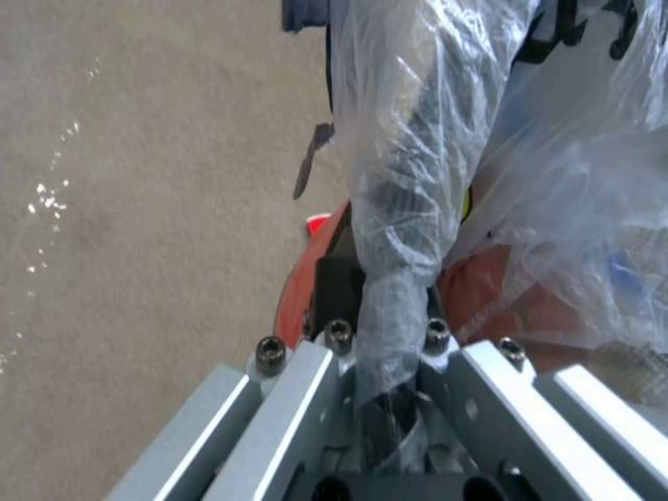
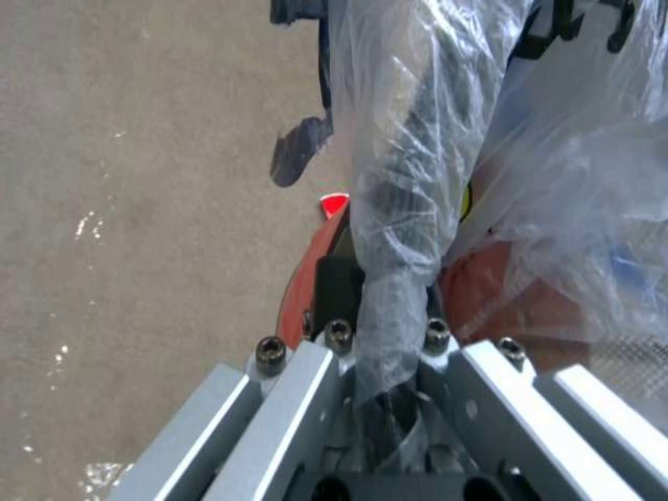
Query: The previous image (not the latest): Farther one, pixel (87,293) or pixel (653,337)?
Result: pixel (87,293)
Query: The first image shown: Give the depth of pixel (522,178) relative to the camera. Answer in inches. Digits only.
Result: 6.9
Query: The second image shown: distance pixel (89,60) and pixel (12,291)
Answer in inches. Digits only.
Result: 14.1
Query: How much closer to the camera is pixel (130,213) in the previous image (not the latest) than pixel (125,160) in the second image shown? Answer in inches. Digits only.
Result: 3.1
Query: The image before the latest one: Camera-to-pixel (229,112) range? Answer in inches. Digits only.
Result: 25.2
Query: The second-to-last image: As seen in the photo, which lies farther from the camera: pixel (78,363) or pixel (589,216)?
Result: pixel (78,363)
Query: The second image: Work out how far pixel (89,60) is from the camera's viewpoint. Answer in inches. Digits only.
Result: 24.6
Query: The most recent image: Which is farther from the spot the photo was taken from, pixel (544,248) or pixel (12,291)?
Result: pixel (12,291)
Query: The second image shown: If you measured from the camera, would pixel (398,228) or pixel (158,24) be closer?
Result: pixel (398,228)
